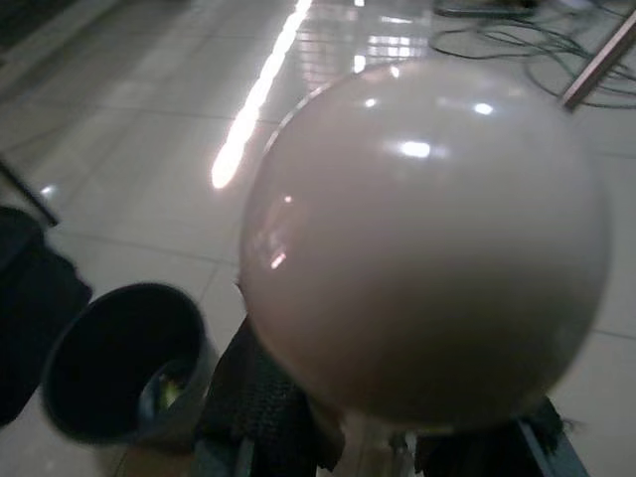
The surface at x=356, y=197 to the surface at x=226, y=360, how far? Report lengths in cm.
~3 centimetres
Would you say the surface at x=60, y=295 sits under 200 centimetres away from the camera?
Yes
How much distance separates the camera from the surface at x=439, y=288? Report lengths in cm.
The surface at x=439, y=288 sits about 5 centimetres away.
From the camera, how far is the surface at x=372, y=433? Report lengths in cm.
Roughly 6 centimetres.
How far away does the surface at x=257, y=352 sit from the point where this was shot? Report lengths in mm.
Looks like 61 millimetres.
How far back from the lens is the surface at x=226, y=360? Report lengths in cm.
Its depth is about 6 centimetres.
